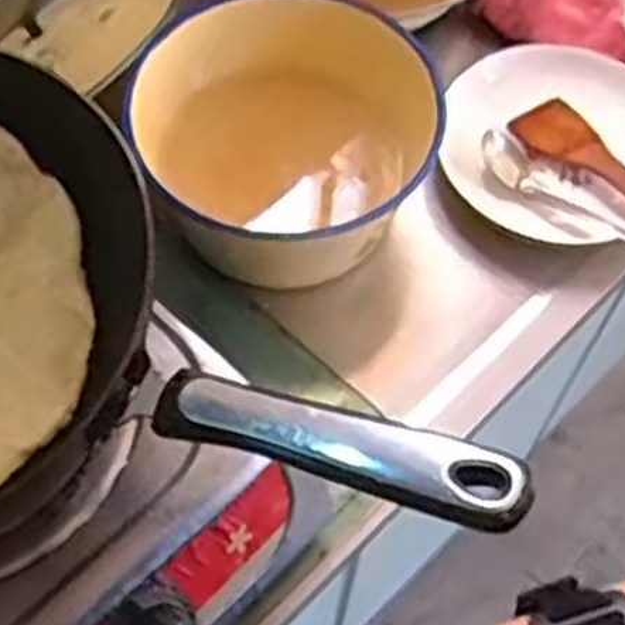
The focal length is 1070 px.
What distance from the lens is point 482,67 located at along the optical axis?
88.1cm

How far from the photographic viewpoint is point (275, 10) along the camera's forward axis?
2.645 ft

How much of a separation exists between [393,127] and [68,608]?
1.452 ft

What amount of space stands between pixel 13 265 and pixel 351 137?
32.0 cm

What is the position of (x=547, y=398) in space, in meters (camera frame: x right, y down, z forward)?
(0.392, 0.144, 1.796)

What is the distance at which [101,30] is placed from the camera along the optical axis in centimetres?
82.5

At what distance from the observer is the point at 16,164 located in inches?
25.82

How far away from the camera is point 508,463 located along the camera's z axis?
452 mm

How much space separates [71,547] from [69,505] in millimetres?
25

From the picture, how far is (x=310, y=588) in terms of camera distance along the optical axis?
72.6cm

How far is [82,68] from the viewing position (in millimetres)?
806

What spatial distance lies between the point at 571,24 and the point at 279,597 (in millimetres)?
579

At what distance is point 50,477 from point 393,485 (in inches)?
10.21

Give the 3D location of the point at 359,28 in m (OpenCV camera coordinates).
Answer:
(0.034, -0.211, 0.804)

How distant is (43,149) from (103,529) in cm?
23.8

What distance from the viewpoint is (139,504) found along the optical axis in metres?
0.638

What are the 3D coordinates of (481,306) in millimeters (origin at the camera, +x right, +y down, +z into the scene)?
(137, -5, 877)

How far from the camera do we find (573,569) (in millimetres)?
1720
